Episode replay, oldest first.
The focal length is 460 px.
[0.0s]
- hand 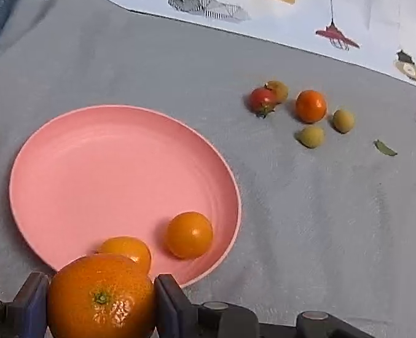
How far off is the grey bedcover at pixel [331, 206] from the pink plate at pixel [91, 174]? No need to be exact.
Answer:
Best guess: 25cm.
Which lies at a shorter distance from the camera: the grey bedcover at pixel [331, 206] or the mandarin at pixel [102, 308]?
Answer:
The closer one is the mandarin.
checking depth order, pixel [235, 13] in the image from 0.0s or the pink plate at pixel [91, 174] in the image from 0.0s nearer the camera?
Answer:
The nearer one is the pink plate at pixel [91, 174] in the image from 0.0s.
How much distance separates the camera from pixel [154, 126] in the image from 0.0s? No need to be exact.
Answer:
Approximately 45cm.
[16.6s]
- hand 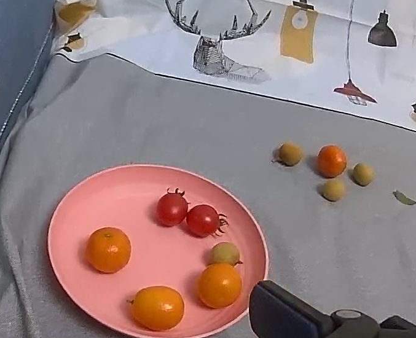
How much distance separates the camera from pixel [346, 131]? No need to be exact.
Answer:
66cm from the camera.
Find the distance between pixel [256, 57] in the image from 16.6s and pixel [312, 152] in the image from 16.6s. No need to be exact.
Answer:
Around 23cm.
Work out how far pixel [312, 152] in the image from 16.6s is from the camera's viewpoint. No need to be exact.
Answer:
Maybe 60cm.
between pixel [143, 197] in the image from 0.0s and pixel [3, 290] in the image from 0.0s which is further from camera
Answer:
Probably pixel [143, 197] in the image from 0.0s.
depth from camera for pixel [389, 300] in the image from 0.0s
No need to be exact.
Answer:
Around 42cm.
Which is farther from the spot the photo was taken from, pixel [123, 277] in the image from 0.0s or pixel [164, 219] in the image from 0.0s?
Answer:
It would be pixel [164, 219] in the image from 0.0s.
